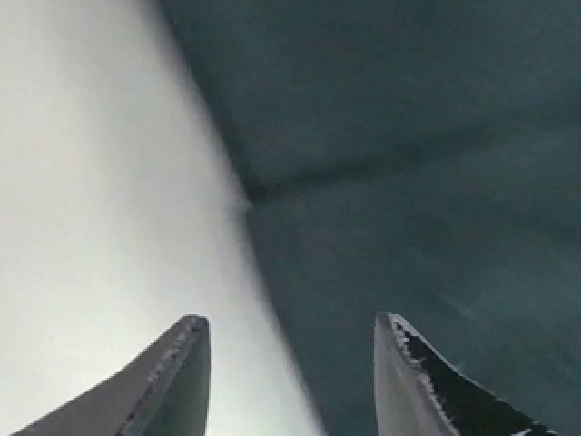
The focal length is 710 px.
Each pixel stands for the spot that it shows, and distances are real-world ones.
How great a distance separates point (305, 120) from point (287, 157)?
12 mm

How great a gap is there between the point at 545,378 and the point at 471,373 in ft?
0.072

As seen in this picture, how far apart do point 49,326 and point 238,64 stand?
0.109m

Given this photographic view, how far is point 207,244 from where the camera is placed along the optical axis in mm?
218

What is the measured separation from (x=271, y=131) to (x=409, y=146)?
3.9cm

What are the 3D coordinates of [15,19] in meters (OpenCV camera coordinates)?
(-0.081, -0.058, 0.209)

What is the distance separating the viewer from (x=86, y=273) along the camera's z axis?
22.8 centimetres

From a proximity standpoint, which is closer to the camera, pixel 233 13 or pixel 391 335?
pixel 391 335

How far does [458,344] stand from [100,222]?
0.117 metres

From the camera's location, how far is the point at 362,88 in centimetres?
19.7

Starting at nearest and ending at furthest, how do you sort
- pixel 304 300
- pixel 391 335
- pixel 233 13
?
pixel 391 335
pixel 233 13
pixel 304 300

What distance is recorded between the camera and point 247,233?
0.706ft

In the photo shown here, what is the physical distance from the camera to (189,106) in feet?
0.681

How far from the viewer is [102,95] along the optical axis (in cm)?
21.1

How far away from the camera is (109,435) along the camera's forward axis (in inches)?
3.30

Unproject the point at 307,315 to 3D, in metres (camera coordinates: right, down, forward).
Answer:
(0.005, 0.030, 0.219)

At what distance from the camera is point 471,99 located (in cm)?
19.3

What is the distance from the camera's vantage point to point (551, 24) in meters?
0.185

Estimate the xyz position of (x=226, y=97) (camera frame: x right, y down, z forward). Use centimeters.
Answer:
(-1.9, -3.4, 20.4)

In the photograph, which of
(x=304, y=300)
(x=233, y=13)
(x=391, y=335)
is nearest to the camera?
(x=391, y=335)
